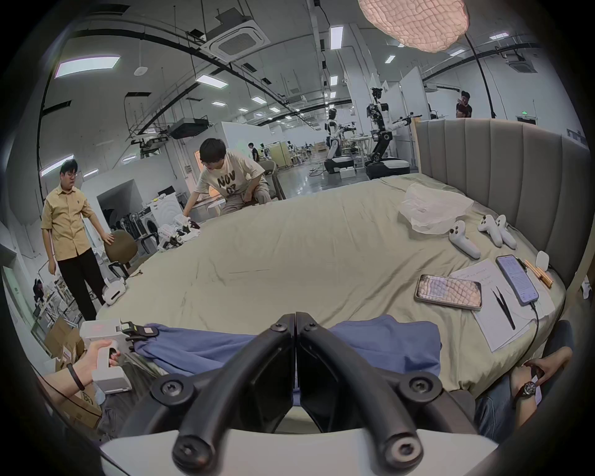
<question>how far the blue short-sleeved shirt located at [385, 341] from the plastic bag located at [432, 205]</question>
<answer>18.3 inches</answer>
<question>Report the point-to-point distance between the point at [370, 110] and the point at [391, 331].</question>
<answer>115.5 inches</answer>
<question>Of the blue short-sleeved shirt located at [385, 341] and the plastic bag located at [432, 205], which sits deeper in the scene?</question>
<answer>The plastic bag</answer>
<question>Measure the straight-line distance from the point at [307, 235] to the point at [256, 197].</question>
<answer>41.6 inches</answer>
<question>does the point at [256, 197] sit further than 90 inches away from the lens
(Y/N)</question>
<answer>N</answer>
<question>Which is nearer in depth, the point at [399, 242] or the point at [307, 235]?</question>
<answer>The point at [399, 242]</answer>
